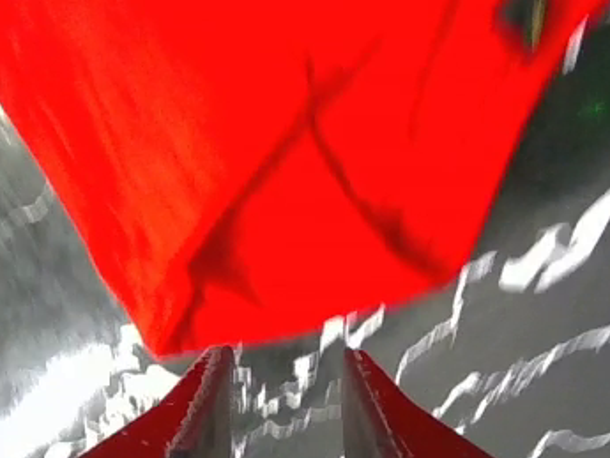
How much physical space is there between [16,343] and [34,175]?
7.4 centimetres

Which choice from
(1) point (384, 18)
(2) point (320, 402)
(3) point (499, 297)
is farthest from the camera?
(2) point (320, 402)

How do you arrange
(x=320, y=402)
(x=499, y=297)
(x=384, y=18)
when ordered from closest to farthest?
1. (x=384, y=18)
2. (x=499, y=297)
3. (x=320, y=402)

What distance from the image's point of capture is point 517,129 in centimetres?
20.7

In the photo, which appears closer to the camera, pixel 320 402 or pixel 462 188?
pixel 462 188

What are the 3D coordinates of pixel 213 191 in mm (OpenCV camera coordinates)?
(-28, -11, 213)

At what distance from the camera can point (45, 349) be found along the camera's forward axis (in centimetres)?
27.5

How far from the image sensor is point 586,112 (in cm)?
20.4

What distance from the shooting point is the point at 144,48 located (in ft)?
0.713

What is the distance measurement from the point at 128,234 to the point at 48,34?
68mm

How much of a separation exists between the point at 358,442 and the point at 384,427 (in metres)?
0.017

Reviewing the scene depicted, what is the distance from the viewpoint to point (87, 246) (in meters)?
0.238

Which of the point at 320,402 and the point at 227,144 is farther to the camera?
the point at 320,402

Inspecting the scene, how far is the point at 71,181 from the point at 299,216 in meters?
0.080

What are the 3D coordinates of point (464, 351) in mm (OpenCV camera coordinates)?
(54, 42, 236)

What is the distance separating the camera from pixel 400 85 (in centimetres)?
20.8

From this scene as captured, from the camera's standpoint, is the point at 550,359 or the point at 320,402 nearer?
the point at 550,359

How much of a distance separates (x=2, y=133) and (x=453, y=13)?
6.32 inches

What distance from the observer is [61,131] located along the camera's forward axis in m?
0.232

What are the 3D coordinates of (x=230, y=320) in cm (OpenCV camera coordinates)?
(-2.6, 3.2, 23.7)

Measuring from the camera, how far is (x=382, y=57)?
0.674 ft

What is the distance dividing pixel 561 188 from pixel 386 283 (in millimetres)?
61

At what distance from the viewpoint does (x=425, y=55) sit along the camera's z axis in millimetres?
204
